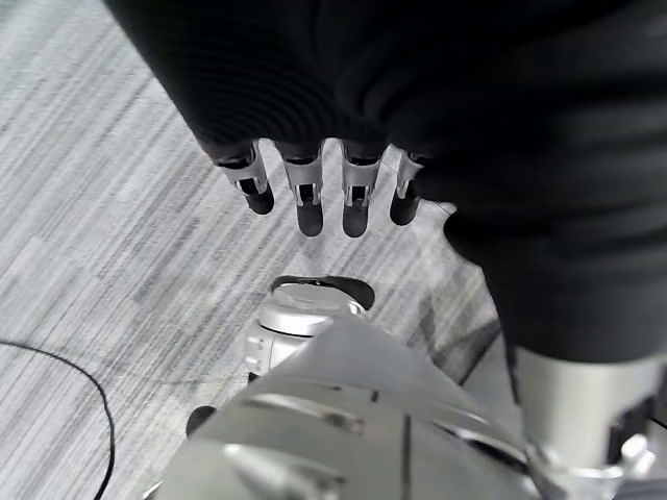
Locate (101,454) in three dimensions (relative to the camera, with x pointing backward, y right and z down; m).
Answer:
(-0.543, -0.403, 0.314)

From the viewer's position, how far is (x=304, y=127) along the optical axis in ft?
0.29

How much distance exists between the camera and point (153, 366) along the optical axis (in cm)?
54.1

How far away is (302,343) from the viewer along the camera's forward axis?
235 mm

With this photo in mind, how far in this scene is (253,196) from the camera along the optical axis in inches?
6.39

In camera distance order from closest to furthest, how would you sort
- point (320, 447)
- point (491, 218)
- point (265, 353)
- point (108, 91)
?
point (491, 218) < point (320, 447) < point (265, 353) < point (108, 91)

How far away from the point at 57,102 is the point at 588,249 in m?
0.71

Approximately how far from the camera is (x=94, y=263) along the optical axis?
52.7cm

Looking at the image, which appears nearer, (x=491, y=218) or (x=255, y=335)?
(x=491, y=218)

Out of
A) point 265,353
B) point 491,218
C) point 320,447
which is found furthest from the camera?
point 265,353

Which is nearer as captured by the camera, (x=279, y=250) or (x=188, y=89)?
(x=188, y=89)

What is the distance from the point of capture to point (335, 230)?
0.56 meters

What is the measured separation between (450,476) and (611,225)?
8.6cm

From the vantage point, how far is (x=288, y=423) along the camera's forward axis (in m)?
0.11

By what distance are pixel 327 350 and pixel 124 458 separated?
0.59m

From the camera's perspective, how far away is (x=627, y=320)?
6.4cm

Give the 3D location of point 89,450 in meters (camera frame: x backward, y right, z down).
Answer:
(-0.540, -0.423, 0.306)

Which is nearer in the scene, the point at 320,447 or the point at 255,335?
the point at 320,447

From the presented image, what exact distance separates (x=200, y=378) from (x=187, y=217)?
10.74 inches

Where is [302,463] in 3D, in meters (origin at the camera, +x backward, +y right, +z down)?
(-0.097, -0.012, 0.058)

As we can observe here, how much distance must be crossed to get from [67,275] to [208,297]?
0.739 feet

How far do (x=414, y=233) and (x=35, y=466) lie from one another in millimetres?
757

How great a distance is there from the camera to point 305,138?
0.310ft
